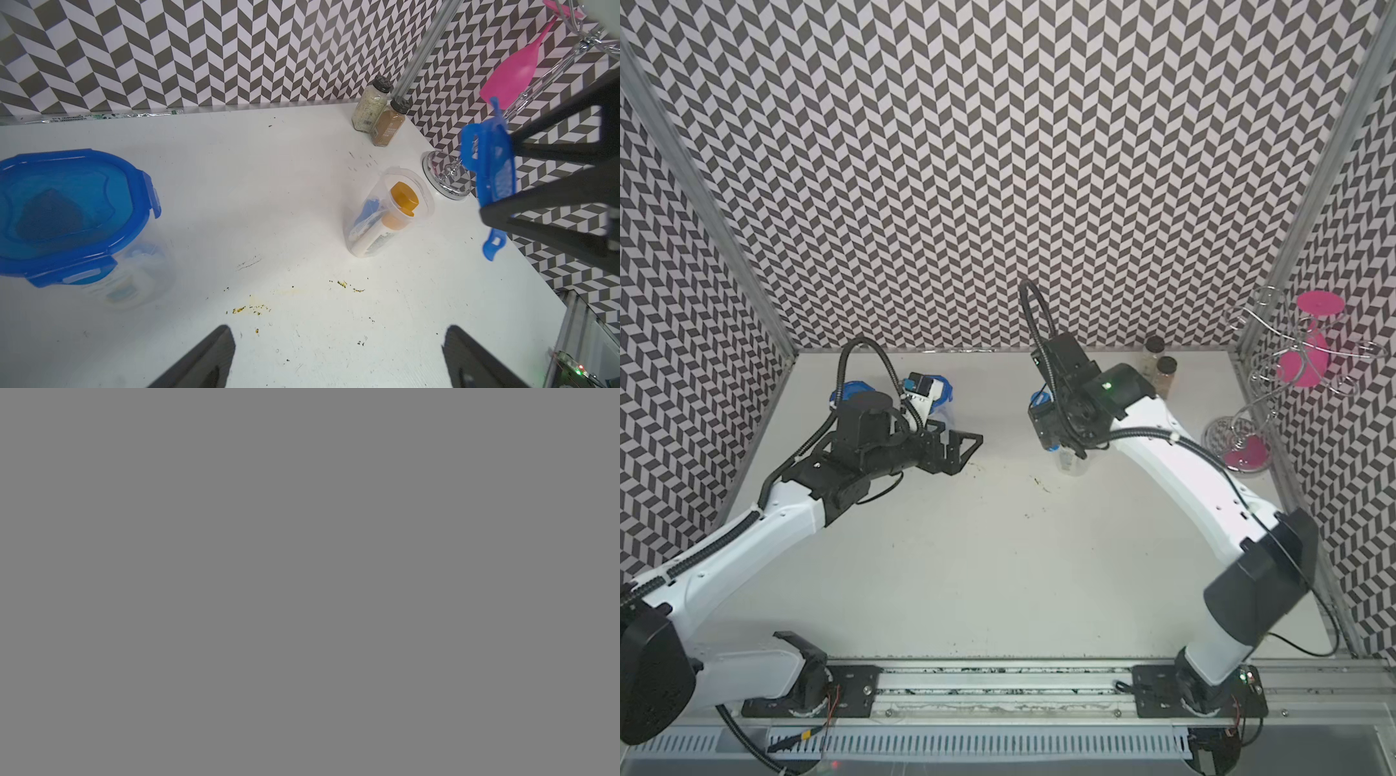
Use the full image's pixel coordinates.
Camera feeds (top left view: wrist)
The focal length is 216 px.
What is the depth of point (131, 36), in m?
0.304
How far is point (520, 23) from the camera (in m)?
0.516
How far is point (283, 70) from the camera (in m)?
0.470
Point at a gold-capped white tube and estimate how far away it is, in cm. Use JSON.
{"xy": [404, 199], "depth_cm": 29.6}
